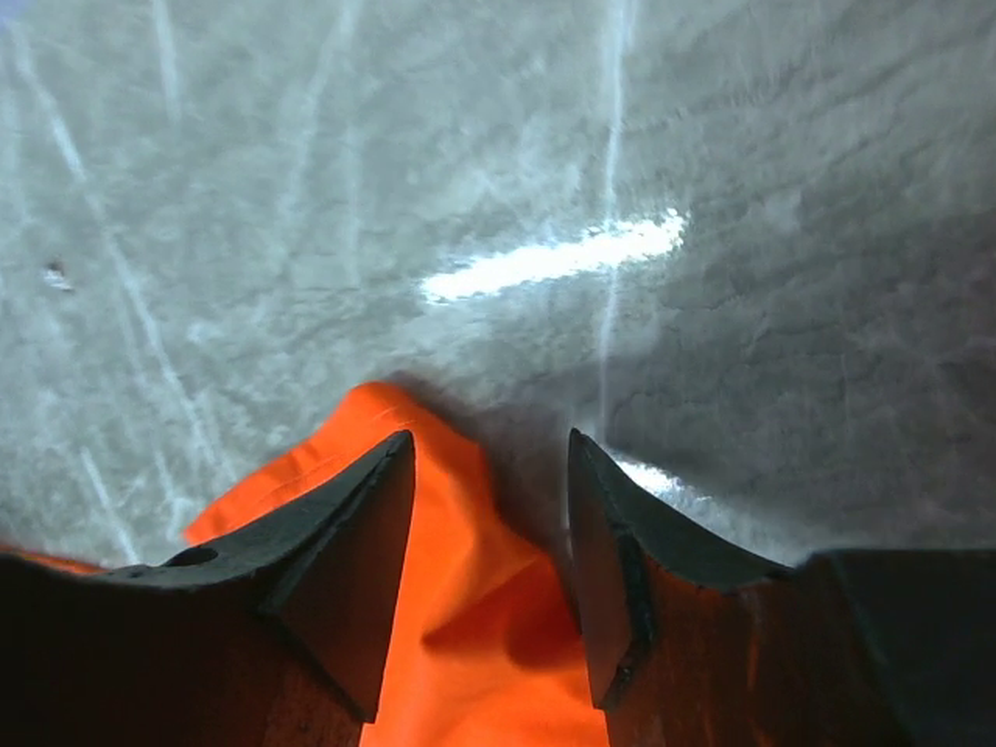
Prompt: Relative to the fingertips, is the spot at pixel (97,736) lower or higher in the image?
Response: lower

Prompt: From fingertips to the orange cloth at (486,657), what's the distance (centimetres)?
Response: about 5.3cm

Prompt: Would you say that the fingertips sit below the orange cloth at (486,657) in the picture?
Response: no

